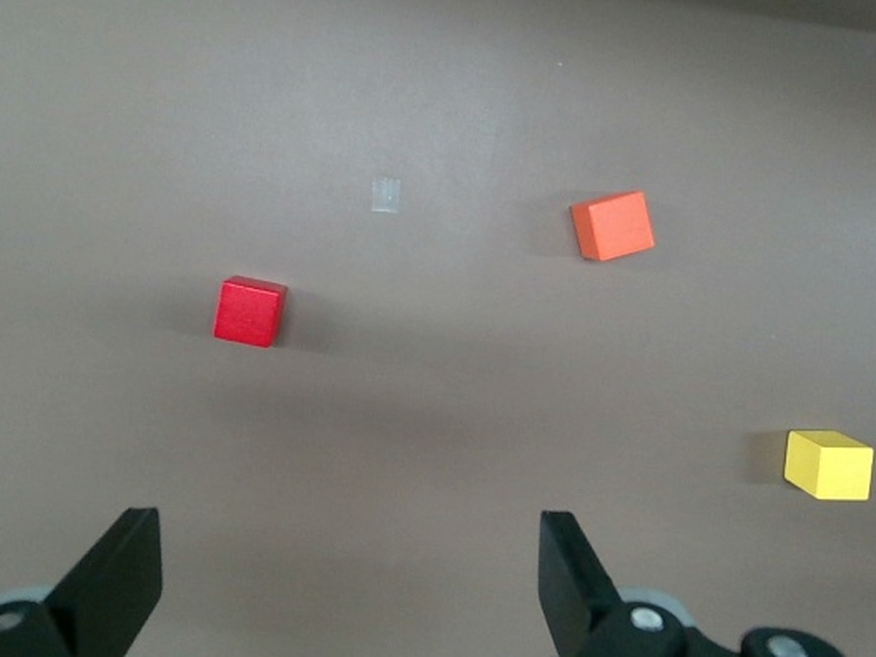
fingertip approach offset of the red cube (millimetres):
379
gripper centering move for the red cube (millimetres; use signs: + is right and up):
(-111, 4)
